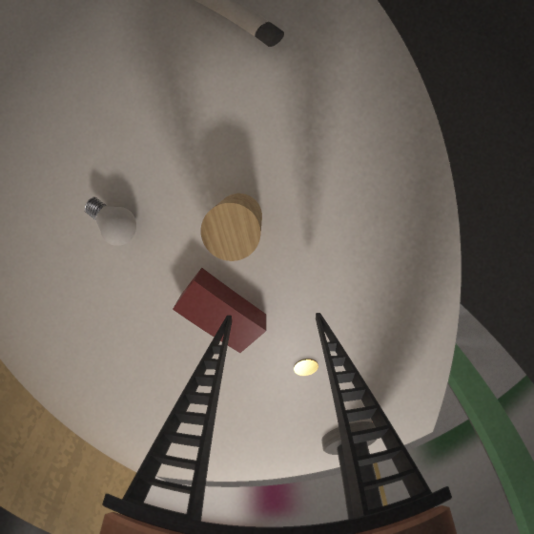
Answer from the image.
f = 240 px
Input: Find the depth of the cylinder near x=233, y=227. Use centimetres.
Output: 11.6cm
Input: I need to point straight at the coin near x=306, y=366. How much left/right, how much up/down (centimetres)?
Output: 3.4cm to the right, 8.6cm down
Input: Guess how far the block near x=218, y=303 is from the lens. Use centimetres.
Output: 15.8cm
